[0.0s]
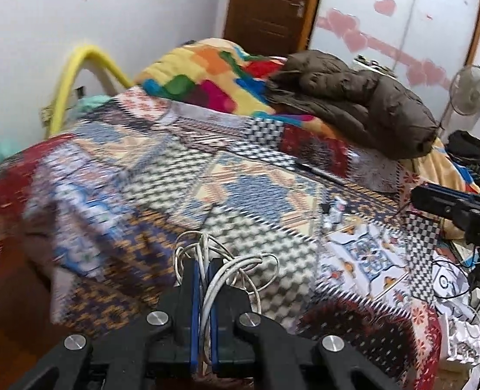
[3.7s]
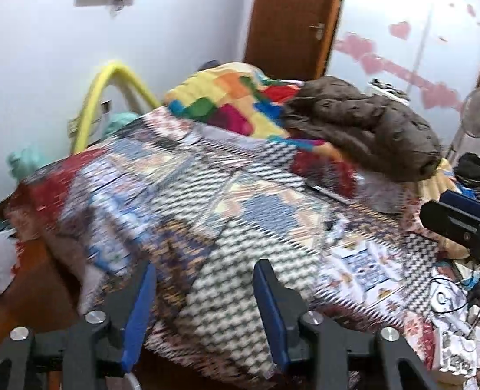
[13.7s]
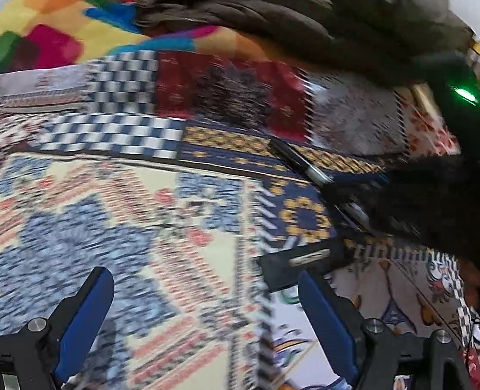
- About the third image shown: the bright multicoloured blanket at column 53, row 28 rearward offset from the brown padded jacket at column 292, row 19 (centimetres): 4.7
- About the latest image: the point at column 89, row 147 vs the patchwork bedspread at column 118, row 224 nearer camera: patchwork bedspread at column 118, row 224
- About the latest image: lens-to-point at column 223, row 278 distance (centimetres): 16.1
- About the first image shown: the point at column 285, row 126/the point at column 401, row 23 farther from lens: point at column 401, row 23
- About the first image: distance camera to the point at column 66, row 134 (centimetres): 45.3
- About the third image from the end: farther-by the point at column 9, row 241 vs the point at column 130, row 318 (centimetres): 34.6
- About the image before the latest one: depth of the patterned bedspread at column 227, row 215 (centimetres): 53.5
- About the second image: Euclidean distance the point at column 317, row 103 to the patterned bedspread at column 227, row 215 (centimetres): 57.2
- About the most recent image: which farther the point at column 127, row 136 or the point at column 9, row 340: point at column 127, row 136
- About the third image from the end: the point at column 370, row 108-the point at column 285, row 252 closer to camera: point at column 285, row 252
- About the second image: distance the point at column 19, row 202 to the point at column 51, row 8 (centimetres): 89.2
